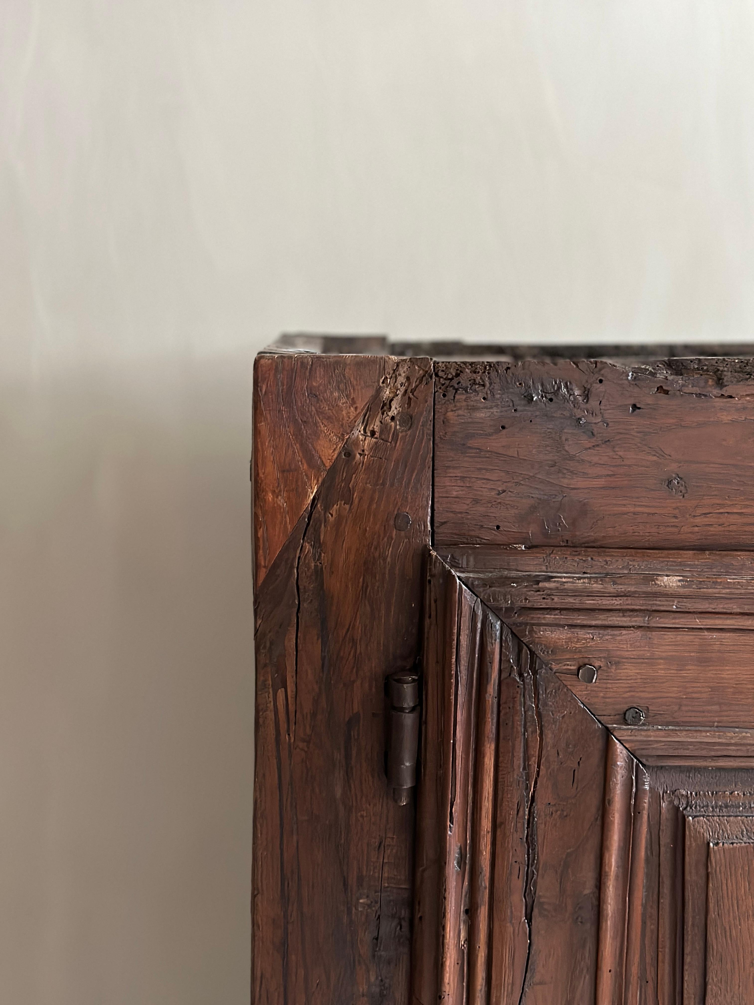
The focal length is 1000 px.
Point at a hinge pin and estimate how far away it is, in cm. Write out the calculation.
Pixel: (402, 733)
Edges: (401, 805), (404, 670)
Size in pixels = √((404 − 401)² + (805 − 670)²) = 135 px
True size ≈ 7.0 cm
Depth = focal length × true size / size in pixels = 1000 × 7.0 / 135 = 51.9 cm
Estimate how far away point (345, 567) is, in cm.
53.0
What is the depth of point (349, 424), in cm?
52.7
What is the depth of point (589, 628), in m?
0.520
